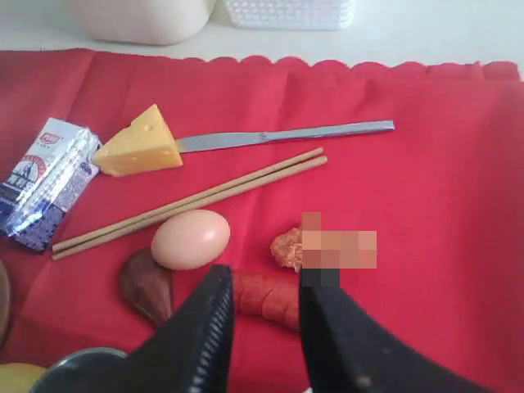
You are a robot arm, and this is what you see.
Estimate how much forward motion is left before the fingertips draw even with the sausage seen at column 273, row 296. Close to 12.3 centimeters.
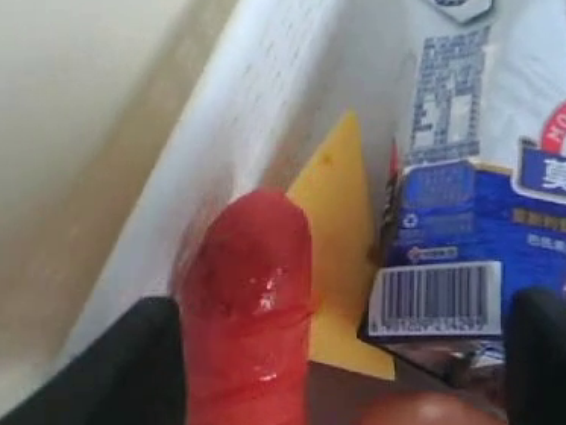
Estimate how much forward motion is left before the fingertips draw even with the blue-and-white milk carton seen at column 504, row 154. Close to 5.4 centimeters.
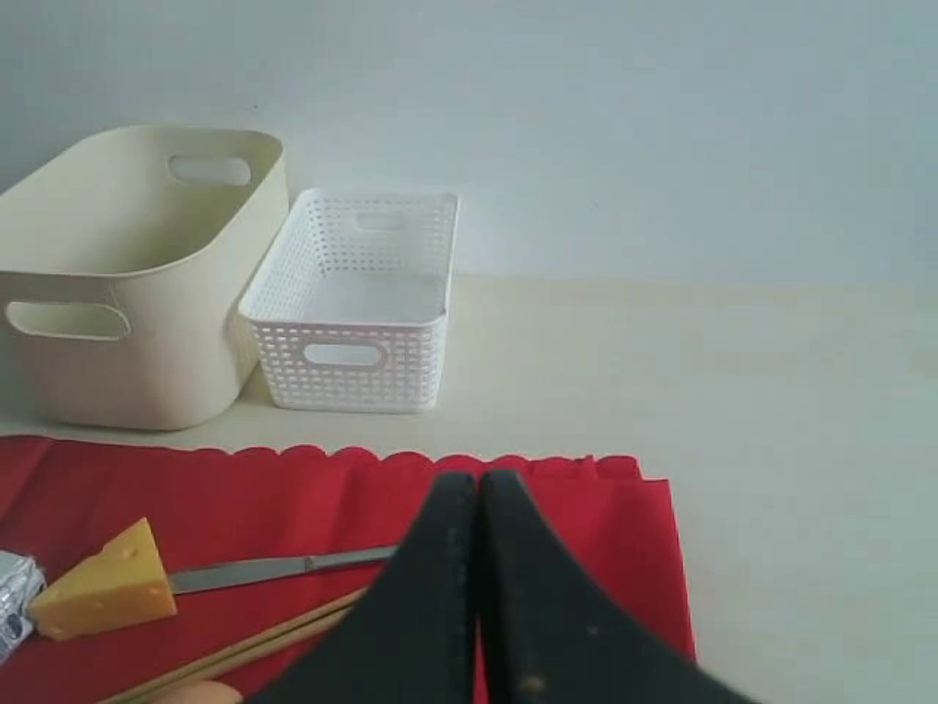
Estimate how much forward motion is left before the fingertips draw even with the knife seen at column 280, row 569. Close to 25.9 centimeters.
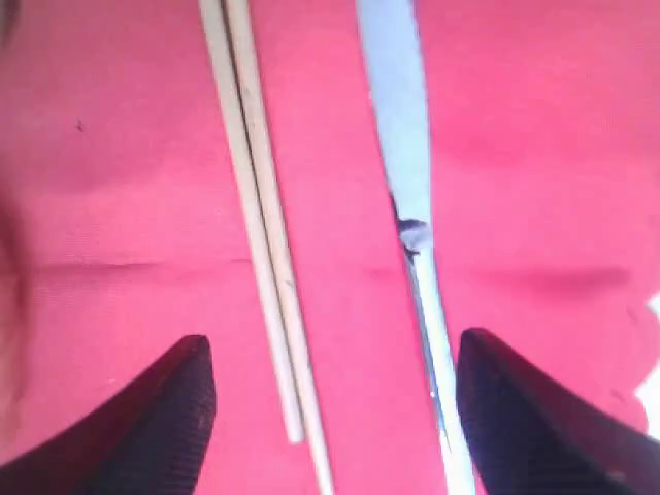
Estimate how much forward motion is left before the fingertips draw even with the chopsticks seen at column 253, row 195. Close to 5.9 centimeters.
